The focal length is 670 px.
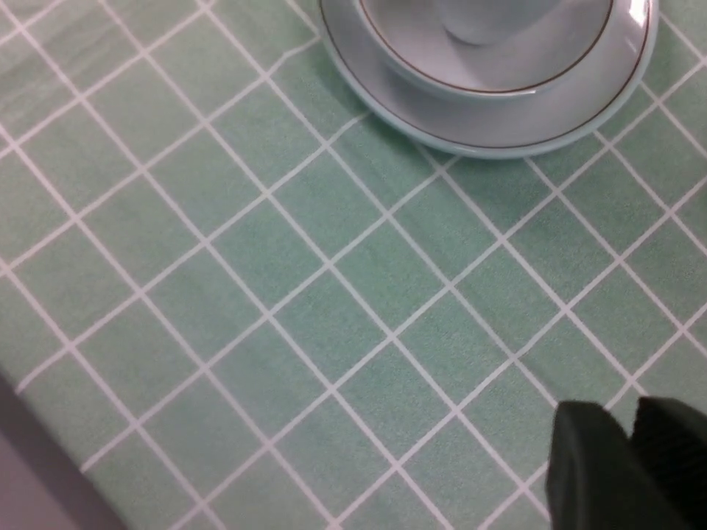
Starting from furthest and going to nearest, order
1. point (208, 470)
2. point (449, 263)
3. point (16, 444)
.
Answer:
point (16, 444) → point (449, 263) → point (208, 470)

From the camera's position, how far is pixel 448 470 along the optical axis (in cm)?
32.0

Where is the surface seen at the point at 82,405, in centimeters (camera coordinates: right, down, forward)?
(-12.5, 6.5, 31.4)

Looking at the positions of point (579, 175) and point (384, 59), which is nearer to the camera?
point (384, 59)

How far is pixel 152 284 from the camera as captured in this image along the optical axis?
0.327m

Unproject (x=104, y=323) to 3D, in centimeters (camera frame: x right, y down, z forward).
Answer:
(-11.8, 2.8, 32.2)

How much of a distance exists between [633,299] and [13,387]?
1.004 feet

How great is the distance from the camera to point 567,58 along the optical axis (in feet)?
1.036

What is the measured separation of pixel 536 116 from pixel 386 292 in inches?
4.65

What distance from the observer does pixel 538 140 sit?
334 millimetres

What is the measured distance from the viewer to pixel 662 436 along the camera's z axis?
0.096m

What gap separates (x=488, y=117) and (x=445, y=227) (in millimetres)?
59

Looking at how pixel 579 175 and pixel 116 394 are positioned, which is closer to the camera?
pixel 116 394

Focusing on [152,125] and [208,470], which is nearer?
[208,470]

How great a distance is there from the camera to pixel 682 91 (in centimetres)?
36.7

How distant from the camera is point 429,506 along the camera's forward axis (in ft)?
1.036

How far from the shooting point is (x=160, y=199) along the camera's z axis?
33.5 cm

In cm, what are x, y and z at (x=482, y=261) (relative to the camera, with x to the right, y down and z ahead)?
(6.6, -0.2, 34.0)

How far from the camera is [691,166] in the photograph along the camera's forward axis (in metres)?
0.359

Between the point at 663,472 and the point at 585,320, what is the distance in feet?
0.836

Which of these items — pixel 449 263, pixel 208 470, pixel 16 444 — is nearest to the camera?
pixel 208 470

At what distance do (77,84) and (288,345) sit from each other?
0.168 metres

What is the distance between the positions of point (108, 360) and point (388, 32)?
21.4cm
